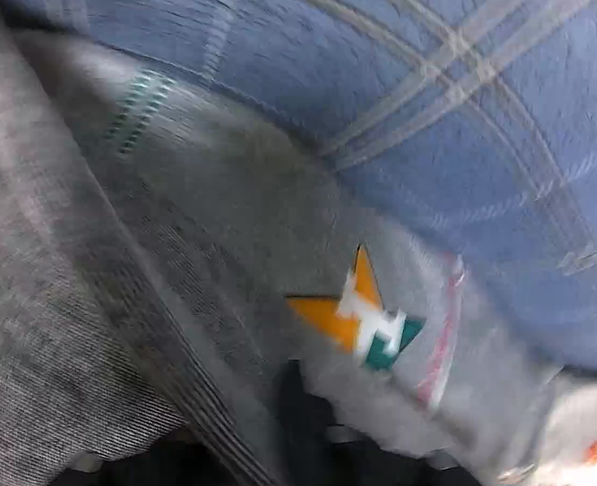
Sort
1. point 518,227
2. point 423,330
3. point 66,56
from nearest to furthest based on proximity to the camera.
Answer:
point 66,56 < point 518,227 < point 423,330

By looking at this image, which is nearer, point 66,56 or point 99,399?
point 99,399

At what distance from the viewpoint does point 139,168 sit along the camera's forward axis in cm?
12.4

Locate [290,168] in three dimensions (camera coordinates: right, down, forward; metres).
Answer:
(-0.004, -0.036, 0.157)

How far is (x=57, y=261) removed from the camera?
3.38 inches

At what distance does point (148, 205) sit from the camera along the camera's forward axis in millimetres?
122

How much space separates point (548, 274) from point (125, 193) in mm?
238

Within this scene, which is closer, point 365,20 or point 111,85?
point 365,20

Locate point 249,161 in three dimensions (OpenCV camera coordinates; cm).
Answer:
(-2.2, -3.7, 14.7)

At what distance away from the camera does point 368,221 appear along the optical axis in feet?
0.581

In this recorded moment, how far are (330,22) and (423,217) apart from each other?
0.114 meters

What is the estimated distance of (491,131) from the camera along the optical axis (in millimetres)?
109

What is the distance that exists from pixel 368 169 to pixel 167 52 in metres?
0.105

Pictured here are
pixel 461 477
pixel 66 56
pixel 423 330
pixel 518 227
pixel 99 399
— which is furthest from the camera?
pixel 423 330

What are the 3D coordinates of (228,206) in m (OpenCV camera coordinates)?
(-0.030, -0.016, 0.140)

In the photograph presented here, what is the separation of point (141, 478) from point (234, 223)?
106 millimetres

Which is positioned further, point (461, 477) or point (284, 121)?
point (284, 121)

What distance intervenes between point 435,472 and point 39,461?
111mm

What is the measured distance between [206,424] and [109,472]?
3.0cm

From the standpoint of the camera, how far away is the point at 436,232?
18.0 centimetres

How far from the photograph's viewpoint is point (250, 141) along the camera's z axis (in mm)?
147

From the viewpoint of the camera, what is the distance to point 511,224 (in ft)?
0.485

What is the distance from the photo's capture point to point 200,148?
138mm
